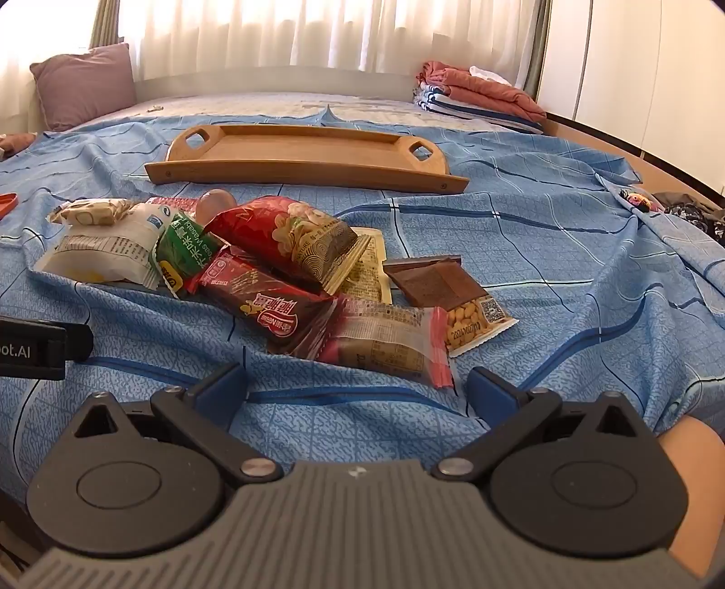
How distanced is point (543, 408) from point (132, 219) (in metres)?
0.243

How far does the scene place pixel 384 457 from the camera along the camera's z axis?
0.113 meters

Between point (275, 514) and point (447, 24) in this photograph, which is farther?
point (447, 24)

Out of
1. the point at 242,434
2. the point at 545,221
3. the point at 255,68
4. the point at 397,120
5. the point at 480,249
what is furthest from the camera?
the point at 255,68

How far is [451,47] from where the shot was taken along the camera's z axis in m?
1.381

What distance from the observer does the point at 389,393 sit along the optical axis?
0.416ft

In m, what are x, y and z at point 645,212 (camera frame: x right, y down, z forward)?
(0.535, -0.145, 0.454)

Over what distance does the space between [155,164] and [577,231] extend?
0.495 m

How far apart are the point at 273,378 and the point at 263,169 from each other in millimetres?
265

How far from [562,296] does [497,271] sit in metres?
0.054

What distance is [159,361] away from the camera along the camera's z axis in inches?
5.53

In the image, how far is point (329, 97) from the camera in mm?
1340

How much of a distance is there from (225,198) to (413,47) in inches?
65.84

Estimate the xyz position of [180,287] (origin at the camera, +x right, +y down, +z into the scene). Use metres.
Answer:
(-0.102, -0.002, 0.174)

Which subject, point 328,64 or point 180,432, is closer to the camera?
point 180,432

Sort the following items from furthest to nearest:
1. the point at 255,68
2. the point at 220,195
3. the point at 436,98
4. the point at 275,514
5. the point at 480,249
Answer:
the point at 255,68 → the point at 436,98 → the point at 480,249 → the point at 220,195 → the point at 275,514

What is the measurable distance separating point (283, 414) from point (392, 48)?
1.742 meters

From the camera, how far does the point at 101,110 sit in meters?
1.057

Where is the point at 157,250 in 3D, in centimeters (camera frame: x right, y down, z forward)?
(-11.7, -2.3, 17.1)

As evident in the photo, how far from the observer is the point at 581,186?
1.833 feet

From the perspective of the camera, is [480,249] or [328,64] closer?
[480,249]

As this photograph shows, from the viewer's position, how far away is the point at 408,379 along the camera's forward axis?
5.43 inches

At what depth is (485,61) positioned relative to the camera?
1.414 meters
